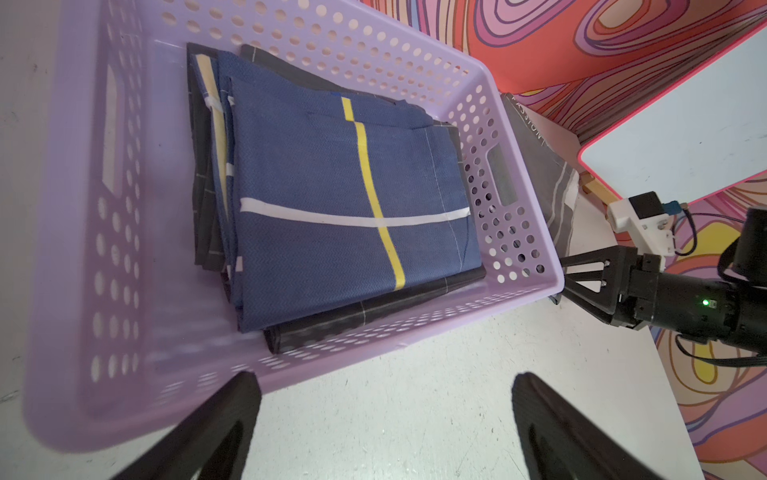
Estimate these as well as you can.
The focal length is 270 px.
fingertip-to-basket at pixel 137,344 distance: 13.6 centimeters
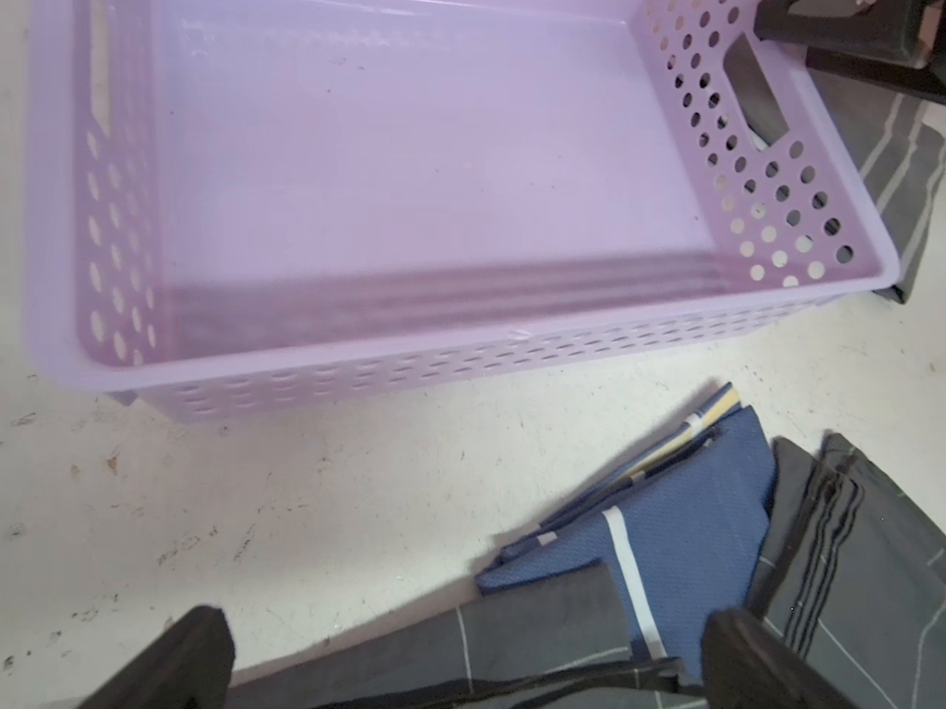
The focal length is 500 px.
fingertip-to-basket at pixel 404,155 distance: 23.8 centimeters
